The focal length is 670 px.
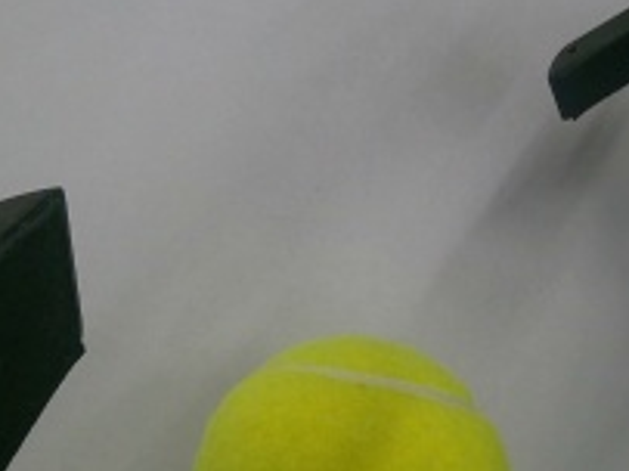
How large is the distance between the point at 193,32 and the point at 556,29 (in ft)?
0.525

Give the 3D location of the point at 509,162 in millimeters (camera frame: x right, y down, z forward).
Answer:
(73, -27, 250)

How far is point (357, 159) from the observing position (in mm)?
232

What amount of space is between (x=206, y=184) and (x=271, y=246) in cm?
2.9

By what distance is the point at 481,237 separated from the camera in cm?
23.1

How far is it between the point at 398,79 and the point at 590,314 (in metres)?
0.110

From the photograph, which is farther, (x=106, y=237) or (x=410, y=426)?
(x=106, y=237)

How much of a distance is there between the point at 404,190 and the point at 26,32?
13.6 centimetres

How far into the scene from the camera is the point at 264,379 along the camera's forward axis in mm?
136

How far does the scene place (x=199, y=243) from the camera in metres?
0.202

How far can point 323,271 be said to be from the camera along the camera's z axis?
20.9 centimetres

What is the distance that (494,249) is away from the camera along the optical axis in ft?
0.754

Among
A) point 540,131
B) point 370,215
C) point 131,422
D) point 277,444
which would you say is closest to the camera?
point 277,444

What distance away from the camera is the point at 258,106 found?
231mm

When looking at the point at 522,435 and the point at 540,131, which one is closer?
the point at 522,435

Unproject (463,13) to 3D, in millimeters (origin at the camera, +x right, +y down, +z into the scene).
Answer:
(63, -94, 280)

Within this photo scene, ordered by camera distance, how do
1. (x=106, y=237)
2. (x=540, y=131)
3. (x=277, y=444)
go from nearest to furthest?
(x=277, y=444)
(x=106, y=237)
(x=540, y=131)

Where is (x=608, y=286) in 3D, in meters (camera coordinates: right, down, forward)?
(0.104, 0.018, 0.235)

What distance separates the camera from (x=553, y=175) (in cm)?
25.2

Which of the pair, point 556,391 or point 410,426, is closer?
point 410,426

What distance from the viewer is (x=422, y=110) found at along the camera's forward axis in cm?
25.0

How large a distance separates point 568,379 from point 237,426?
127 mm

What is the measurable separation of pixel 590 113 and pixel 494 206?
0.073m
